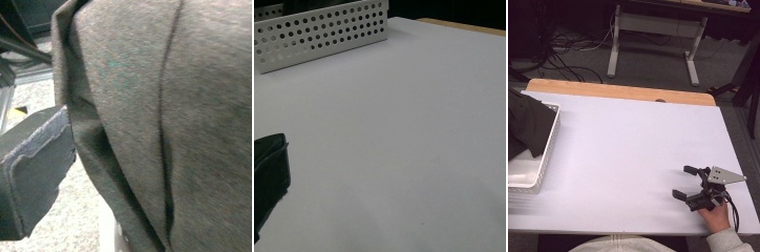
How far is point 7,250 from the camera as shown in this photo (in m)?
0.84

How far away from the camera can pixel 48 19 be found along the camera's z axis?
4.705 feet

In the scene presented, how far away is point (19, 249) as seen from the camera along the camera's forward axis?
2.751 ft

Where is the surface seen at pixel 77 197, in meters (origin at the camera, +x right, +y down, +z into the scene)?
(-0.161, 0.245, 0.890)

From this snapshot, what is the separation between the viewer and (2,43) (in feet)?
4.04

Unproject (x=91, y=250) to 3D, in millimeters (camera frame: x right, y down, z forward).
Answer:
(-102, 379, 785)

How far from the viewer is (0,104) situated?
1270 millimetres

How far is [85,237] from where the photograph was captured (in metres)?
0.81

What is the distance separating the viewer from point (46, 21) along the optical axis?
1435 millimetres

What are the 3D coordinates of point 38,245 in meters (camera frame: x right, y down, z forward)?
(-0.267, 0.374, 0.830)

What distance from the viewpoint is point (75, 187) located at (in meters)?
0.91

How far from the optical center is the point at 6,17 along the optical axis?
4.027 feet
